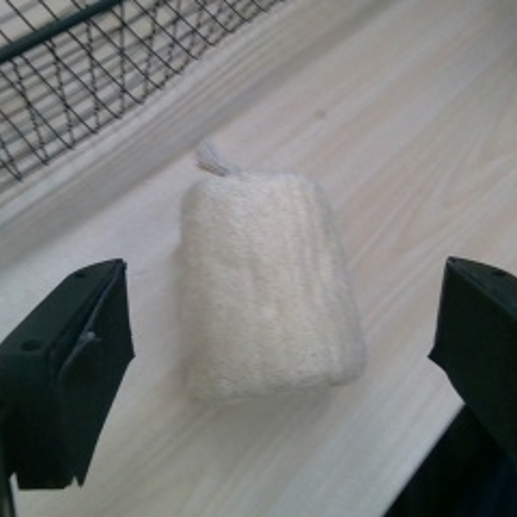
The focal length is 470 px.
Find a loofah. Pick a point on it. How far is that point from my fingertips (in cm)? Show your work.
Where the fingertips would meet: at (279, 289), depth ≈ 11.4 cm
Loofah: at (268, 287), depth ≈ 15.3 cm
Forward = object depth - fingertip depth = 15.3 - 11.4 = 3.9 cm
Right of the fingertips ≈ 0.0 cm
Down from the fingertips ≈ 0.2 cm
Straight-line distance = √(forward² + right² + down²) = √(3.9² + 0.0² + 0.2²) = 3.9 cm
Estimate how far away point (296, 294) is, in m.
0.15
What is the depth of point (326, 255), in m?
0.17
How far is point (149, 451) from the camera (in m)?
0.19
